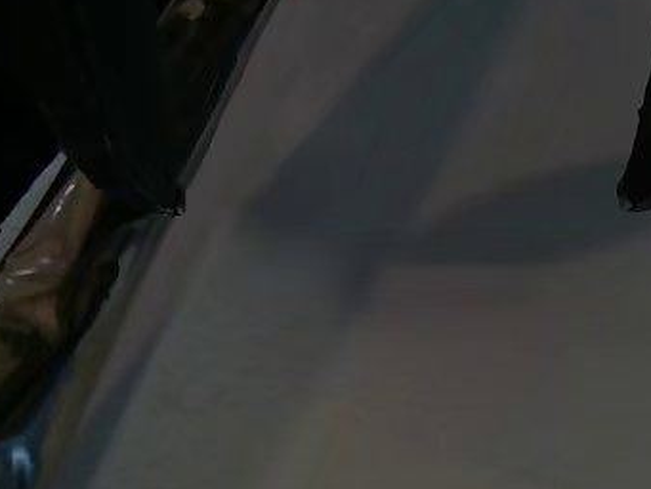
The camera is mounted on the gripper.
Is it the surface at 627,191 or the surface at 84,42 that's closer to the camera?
The surface at 84,42
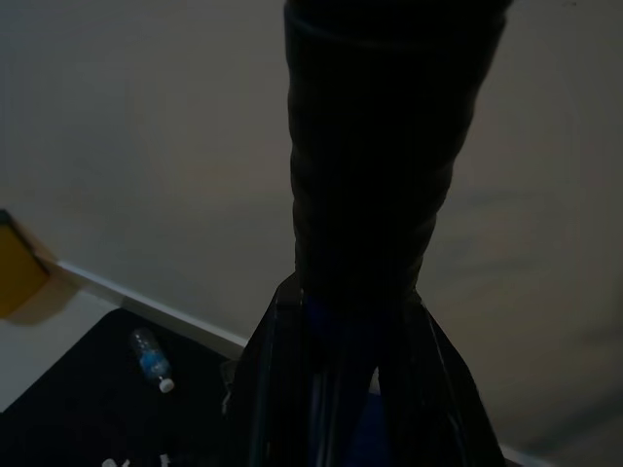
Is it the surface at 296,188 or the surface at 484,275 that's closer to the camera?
The surface at 296,188
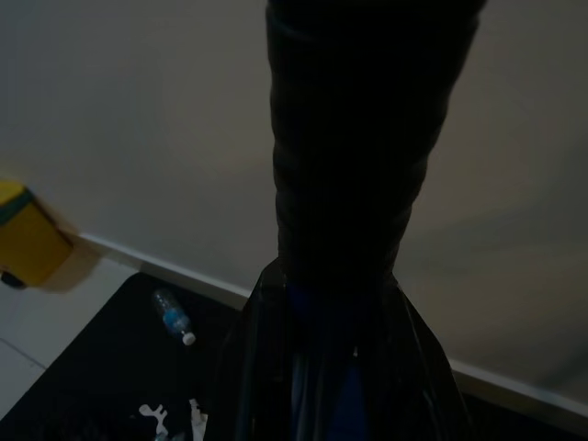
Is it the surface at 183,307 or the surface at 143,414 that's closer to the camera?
The surface at 143,414
